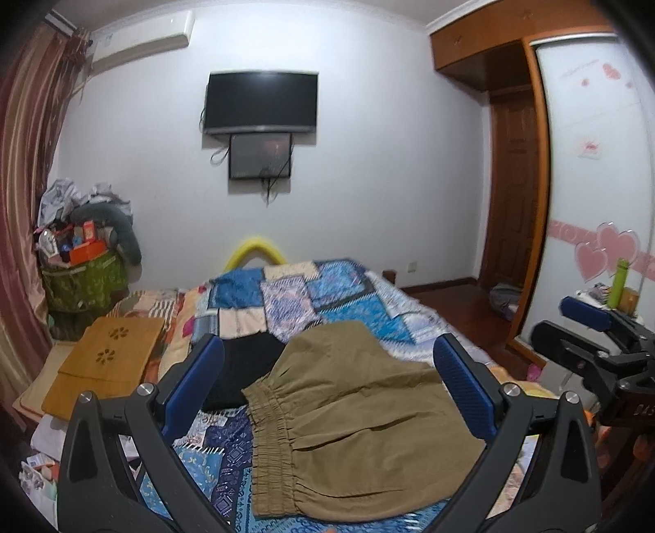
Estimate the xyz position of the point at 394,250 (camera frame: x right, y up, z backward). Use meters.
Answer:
(0.534, 0.112, -2.020)

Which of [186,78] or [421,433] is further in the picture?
[186,78]

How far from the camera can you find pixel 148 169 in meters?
1.289

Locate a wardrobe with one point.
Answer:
[594,185]

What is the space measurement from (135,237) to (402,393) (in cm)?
177.1

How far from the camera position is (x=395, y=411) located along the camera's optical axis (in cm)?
34.7

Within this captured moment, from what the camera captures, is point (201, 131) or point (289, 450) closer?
point (289, 450)

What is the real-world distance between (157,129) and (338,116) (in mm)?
1277

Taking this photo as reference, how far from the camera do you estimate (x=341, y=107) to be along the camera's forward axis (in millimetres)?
1542

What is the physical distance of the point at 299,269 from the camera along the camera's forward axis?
100.9 cm

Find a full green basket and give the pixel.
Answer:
(82, 279)

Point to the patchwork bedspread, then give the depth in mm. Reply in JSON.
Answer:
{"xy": [311, 295], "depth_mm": 916}

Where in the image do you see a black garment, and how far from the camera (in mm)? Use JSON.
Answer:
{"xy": [242, 369], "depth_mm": 558}

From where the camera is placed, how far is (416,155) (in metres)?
1.822

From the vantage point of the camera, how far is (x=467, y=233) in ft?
7.337

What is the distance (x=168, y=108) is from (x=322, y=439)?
1908 mm

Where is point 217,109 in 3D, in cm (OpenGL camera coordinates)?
(-70.0, 97.2, -125.6)

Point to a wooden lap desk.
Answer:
(102, 361)

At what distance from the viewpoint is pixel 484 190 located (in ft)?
6.938

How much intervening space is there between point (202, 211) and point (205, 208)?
30 mm

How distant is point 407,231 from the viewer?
2.007m

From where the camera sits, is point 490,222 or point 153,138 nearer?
point 153,138
